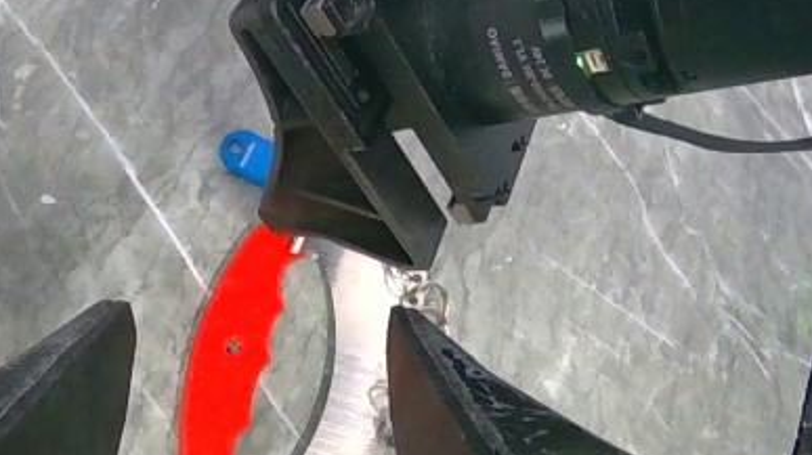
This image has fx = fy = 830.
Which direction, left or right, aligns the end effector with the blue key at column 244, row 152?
Left
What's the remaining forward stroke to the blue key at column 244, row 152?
0.161 metres
